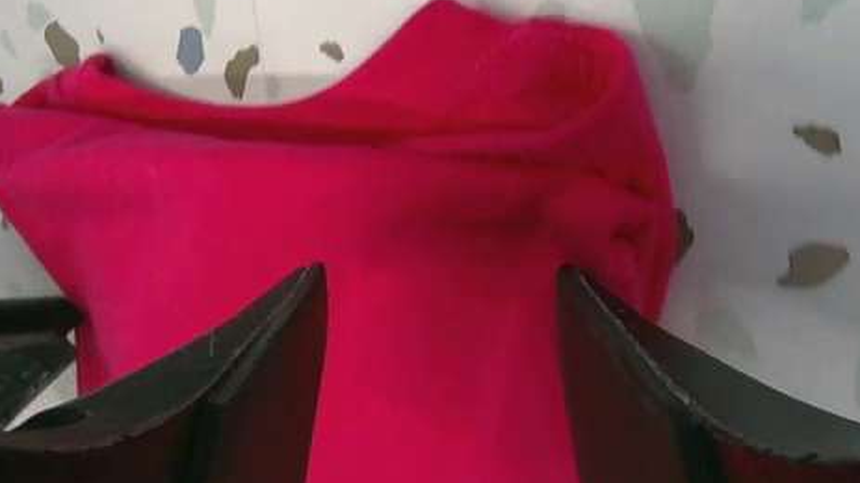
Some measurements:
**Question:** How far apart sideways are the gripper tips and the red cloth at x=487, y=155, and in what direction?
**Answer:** 1.0 cm right, roughly.

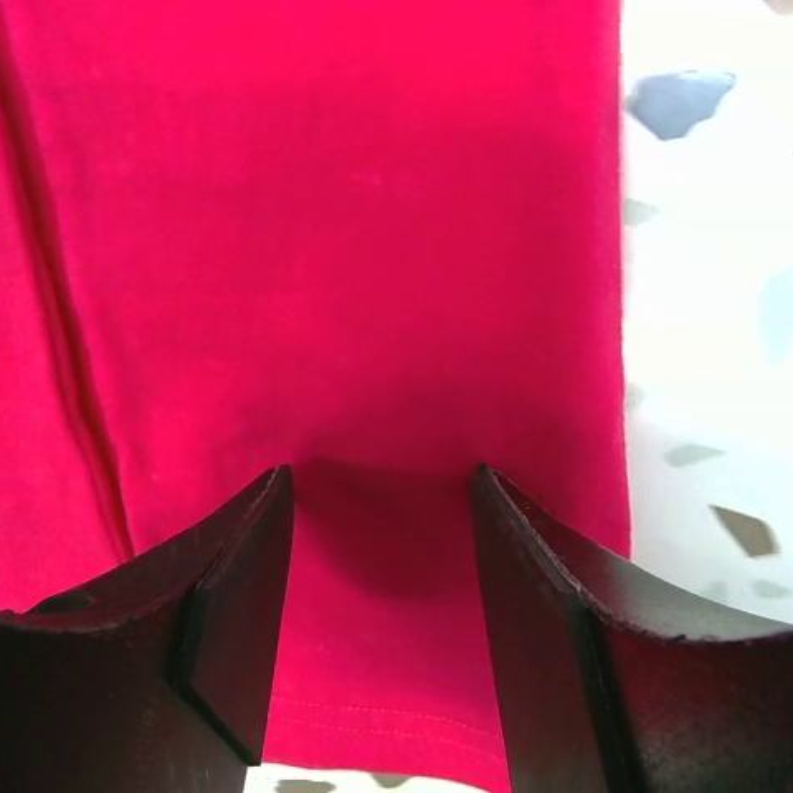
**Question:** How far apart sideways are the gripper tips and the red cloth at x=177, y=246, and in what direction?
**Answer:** 4.5 cm left, roughly.

